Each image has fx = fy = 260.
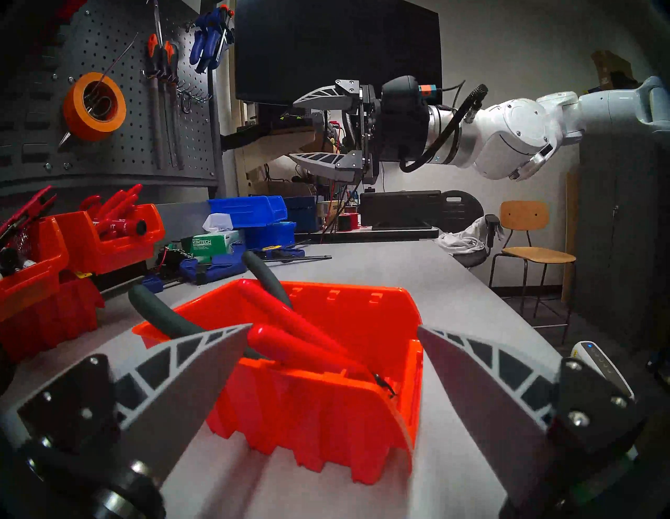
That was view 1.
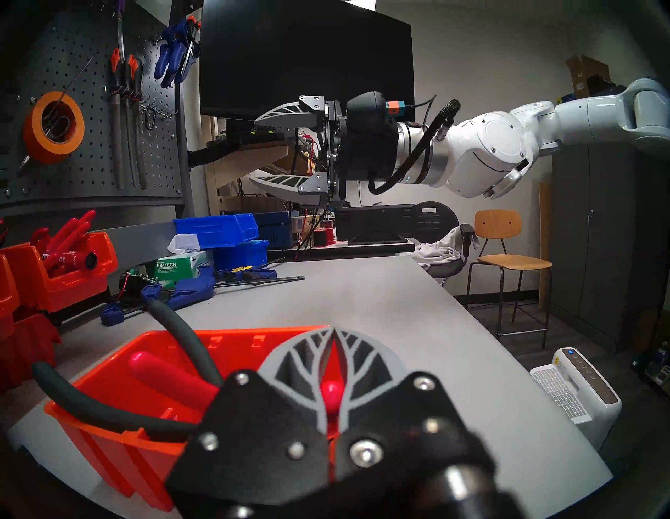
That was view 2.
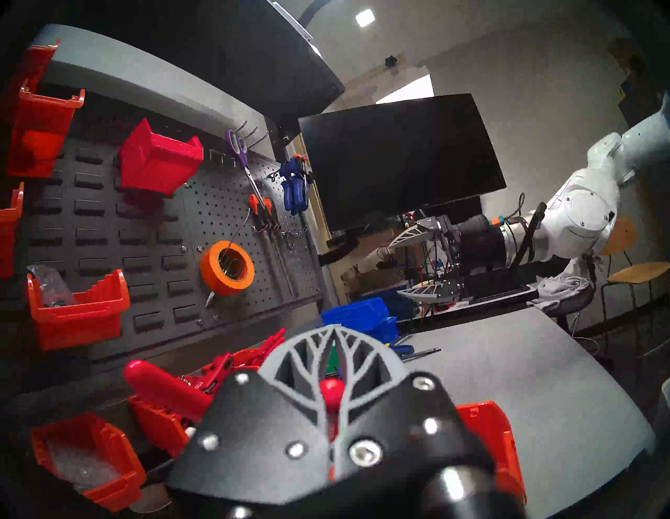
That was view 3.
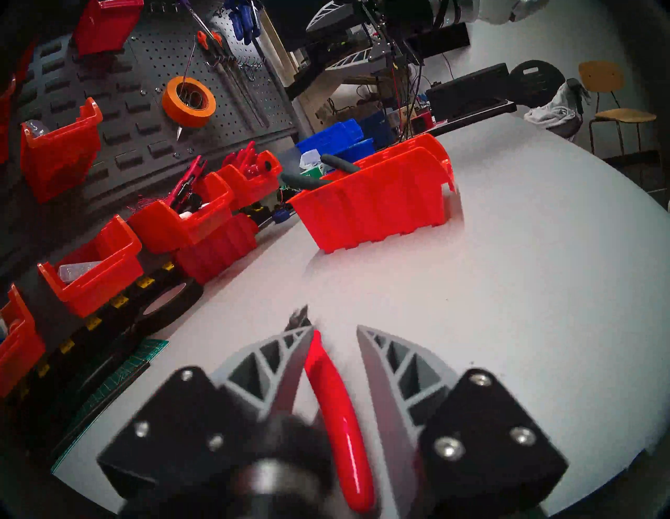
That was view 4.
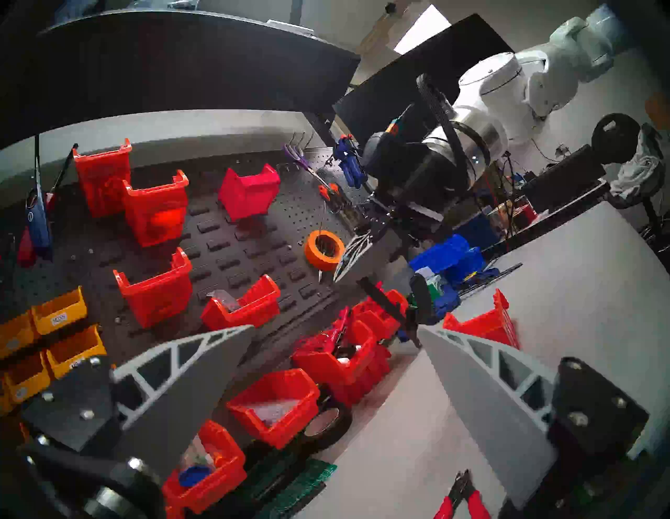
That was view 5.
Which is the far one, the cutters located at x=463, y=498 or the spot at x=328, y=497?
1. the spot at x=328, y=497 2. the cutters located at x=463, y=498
1.
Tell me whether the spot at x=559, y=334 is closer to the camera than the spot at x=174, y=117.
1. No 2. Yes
2.
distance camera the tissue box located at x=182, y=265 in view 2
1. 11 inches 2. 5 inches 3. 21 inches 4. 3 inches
3.
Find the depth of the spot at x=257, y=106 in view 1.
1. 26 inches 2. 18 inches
1.
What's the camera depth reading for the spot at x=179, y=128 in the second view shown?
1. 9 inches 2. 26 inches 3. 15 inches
2.
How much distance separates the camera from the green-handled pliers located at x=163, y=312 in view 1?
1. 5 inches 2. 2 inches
1.
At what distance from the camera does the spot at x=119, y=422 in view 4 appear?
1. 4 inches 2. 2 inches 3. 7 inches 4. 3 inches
3.
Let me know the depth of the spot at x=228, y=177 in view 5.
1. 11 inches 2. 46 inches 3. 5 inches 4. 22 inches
4.
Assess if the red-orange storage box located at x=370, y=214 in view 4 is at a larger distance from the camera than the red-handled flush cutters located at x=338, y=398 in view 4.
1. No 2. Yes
2.
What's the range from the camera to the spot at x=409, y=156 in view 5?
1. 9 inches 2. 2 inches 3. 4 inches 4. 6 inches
1.
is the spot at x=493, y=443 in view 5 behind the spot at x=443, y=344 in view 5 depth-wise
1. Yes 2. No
2.
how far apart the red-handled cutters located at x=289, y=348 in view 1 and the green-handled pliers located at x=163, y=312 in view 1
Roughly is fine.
3 inches
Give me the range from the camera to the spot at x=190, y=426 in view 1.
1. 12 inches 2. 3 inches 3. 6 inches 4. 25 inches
2.
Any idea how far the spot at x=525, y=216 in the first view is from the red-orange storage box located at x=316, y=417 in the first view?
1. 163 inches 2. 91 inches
2.
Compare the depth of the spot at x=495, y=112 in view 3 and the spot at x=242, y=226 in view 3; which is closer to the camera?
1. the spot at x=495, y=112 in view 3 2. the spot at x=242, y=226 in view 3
2.
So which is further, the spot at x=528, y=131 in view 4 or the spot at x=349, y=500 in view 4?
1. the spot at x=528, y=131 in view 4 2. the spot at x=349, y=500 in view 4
1.
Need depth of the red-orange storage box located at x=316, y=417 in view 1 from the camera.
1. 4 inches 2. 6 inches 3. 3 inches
1.
